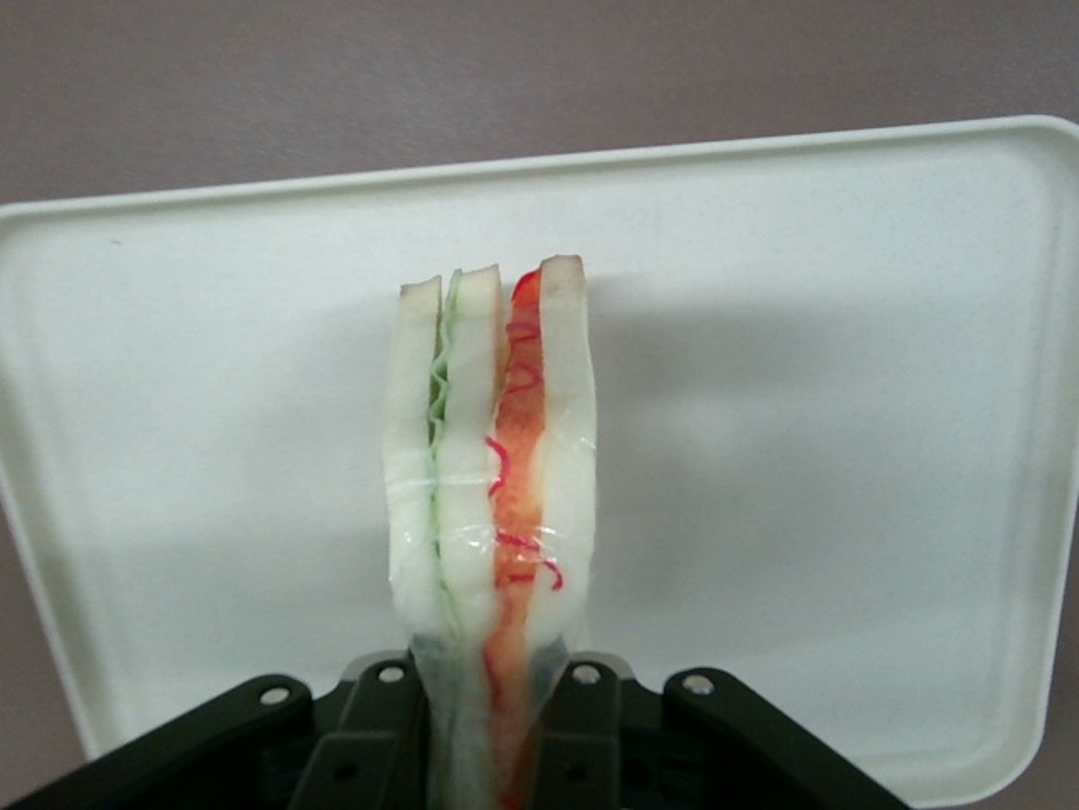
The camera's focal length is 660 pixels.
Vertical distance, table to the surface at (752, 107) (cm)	0
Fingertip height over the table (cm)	8
